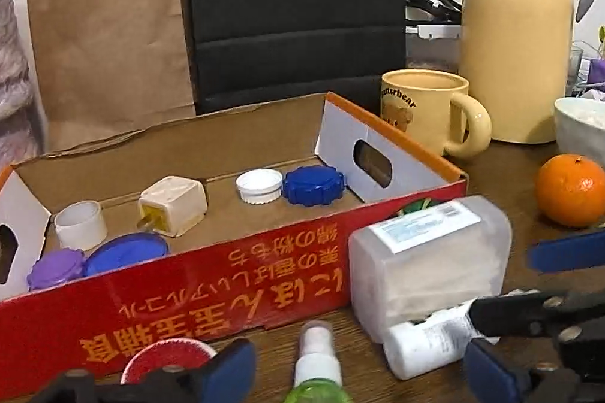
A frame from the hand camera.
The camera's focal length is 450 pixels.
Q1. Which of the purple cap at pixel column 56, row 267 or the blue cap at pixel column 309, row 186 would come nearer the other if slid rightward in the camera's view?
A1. The purple cap.

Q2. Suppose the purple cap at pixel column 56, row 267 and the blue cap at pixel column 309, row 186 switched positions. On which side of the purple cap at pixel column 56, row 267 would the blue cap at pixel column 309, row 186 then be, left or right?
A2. Left.

